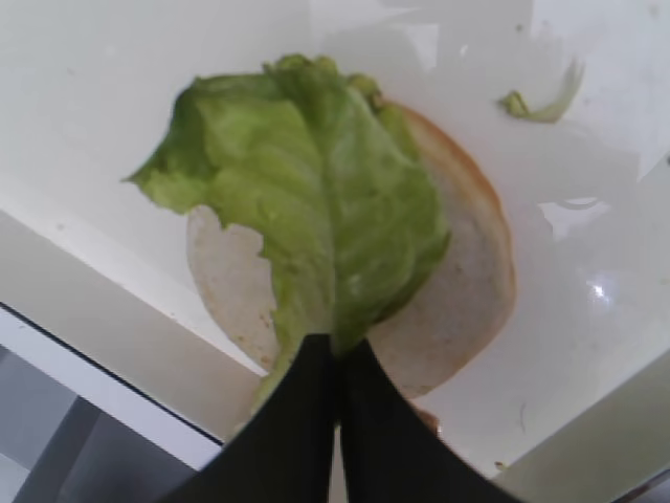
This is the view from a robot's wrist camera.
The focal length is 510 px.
(1) From where this photo was taken, how far away is the lettuce near (314, 199)?
Solution: The distance between the camera and the lettuce near (314, 199) comes out to 0.112 meters.
(2) Can you tell how much farther the camera is from the spot at (4, 187) than from the spot at (420, 69)?
Solution: The additional distance from the camera to the spot at (4, 187), beyond the spot at (420, 69), is 0.048 meters.
(3) Say the depth of the spot at (565, 363).
Solution: The camera depth at the spot at (565, 363) is 0.150 meters.
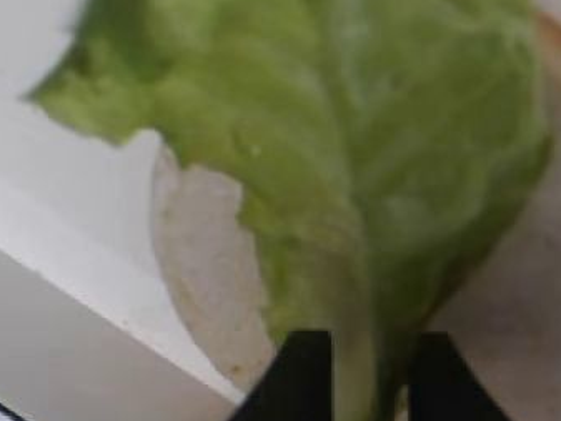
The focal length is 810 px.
(4) From where this photo was taken, how far away is the spot at (30, 368)?
Solution: The distance between the camera and the spot at (30, 368) comes out to 0.171 meters.
(5) Say the depth of the spot at (558, 193).
Solution: The camera depth at the spot at (558, 193) is 0.115 meters.
